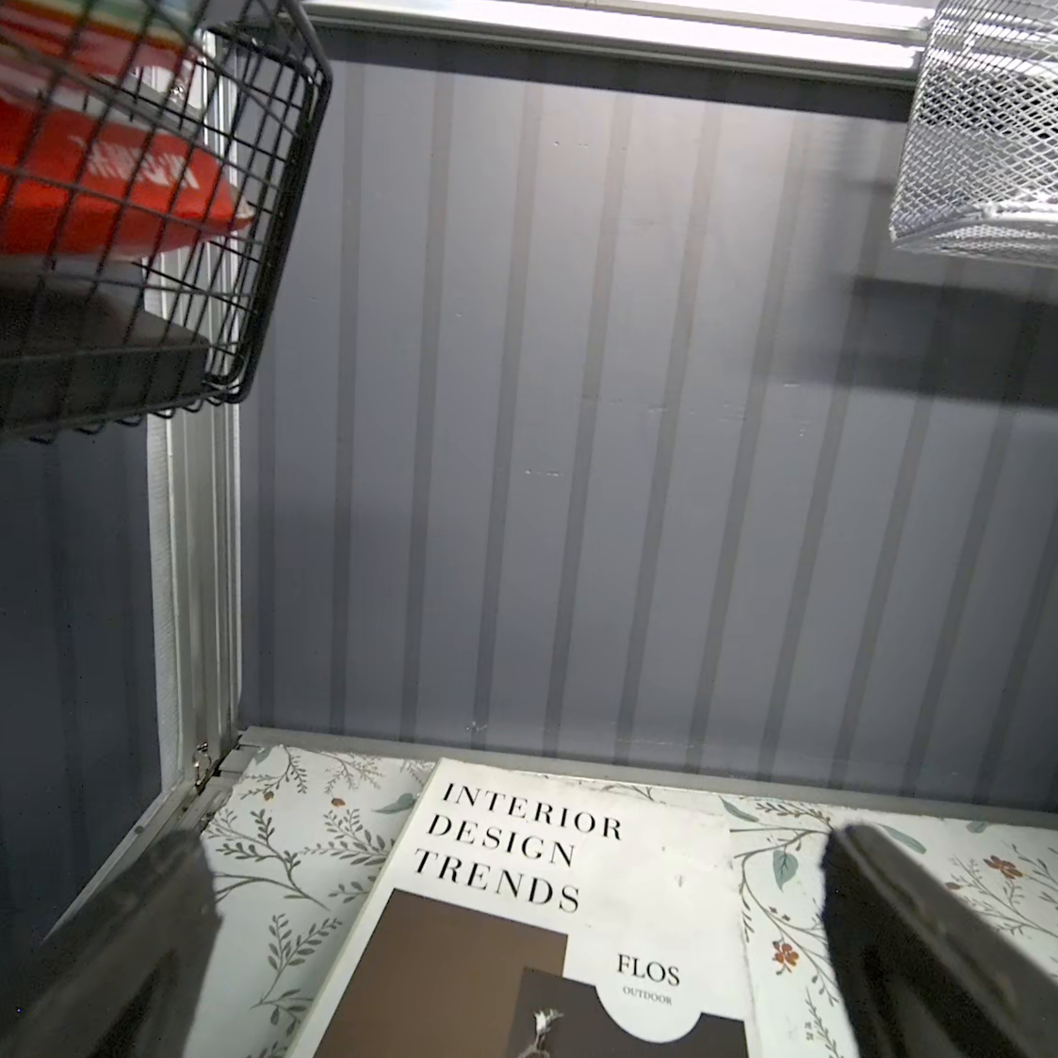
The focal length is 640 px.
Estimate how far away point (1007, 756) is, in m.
0.48
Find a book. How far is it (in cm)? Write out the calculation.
Location: (541, 941)
Endpoints: (360, 912), (740, 912)
Size in pixels = 740 − 360 = 380 px
Real size ≈ 17.3 cm
Depth = focal length × real size / size in pixels = 640 × 17.3 / 380 = 29.1 cm
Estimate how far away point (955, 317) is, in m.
0.41
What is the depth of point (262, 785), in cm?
41.2
